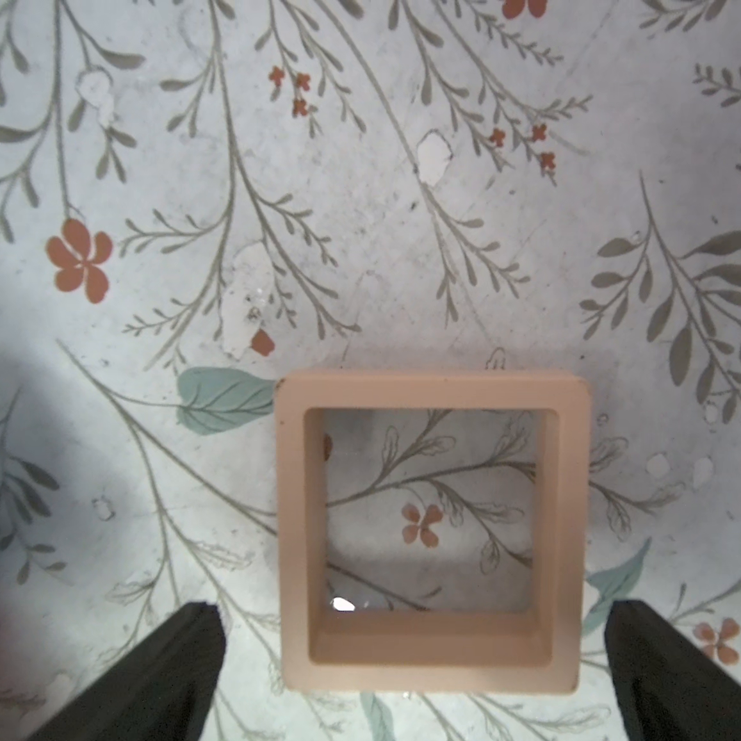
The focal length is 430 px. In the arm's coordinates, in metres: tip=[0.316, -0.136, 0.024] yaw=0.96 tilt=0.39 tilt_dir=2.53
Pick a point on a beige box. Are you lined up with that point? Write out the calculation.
Beige box: pixel (342, 649)
Spot straight below the gripper: (425, 575)
Error right in the image ≈ -0.019 m
Error up in the image ≈ -0.012 m
Image right, in the arm's axes = (cos(yaw), sin(yaw)) = (cos(0.96), sin(0.96)) = (0.574, 0.819)
Image up, in the arm's axes = (-sin(yaw), cos(yaw)) = (-0.819, 0.574)
Move = error right × image right + error up × image up = -0.019 × (0.574, 0.819) + (-0.012) × (-0.819, 0.574) = (-0.001, -0.022) m
Target = tip + move = (0.316, -0.136) + (-0.001, -0.022) = (0.315, -0.158) m
Distance to move = √((-0.001)² + (-0.022)²) = 0.022 m
Lined up (within 0.02 m)? 0.022 ≥ 0.02, so no
